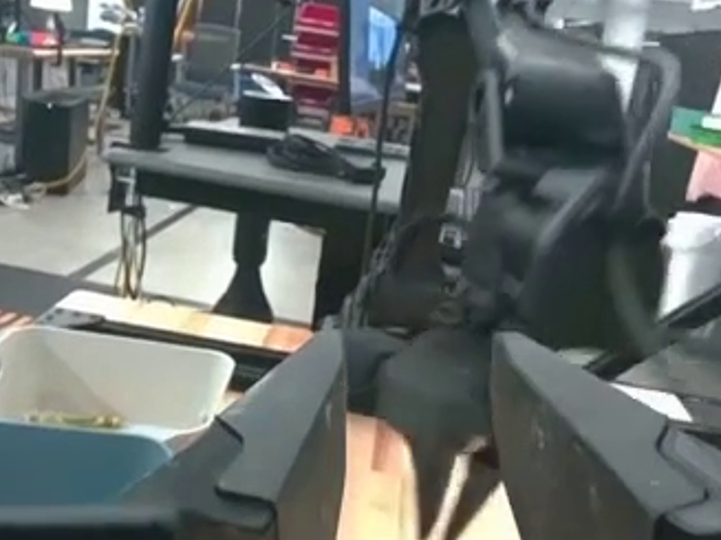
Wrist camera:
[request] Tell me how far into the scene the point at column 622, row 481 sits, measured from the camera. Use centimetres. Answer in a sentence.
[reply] Seen from the camera, the point at column 622, row 481 lies at a depth of 6.5 centimeters.
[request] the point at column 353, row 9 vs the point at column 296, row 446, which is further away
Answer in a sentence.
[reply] In this photo, of the point at column 353, row 9 and the point at column 296, row 446, the more distant one is the point at column 353, row 9.
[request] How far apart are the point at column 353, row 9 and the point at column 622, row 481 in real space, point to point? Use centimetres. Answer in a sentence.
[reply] The real-world distance between the point at column 353, row 9 and the point at column 622, row 481 is approximately 102.8 centimeters.
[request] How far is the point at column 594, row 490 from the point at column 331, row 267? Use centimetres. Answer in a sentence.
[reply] A string stretched from the point at column 594, row 490 to the point at column 331, row 267 would measure 98.6 centimeters.
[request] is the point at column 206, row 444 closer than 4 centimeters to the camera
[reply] No.
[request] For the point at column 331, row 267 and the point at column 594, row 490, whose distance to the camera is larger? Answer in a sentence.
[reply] Of the point at column 331, row 267 and the point at column 594, row 490, the one sitting further away is the point at column 331, row 267.
